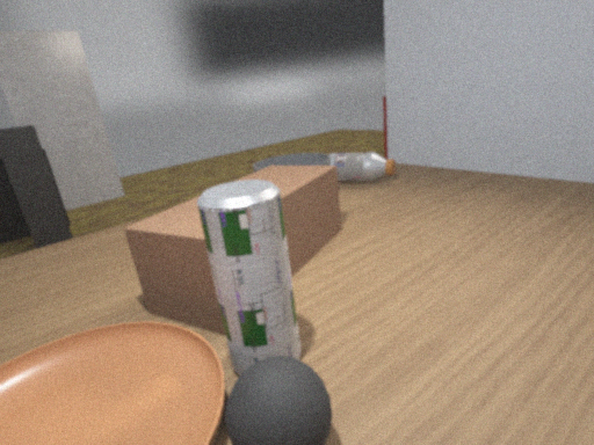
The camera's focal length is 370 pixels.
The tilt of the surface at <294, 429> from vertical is 27°.
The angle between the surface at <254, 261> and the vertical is 0°.
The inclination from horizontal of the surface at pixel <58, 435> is 0°.
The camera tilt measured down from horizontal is 20°.
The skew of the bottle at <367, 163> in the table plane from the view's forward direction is 62°.
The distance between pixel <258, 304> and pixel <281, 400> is 7.0 cm.
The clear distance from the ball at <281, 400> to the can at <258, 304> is 2.4 cm.
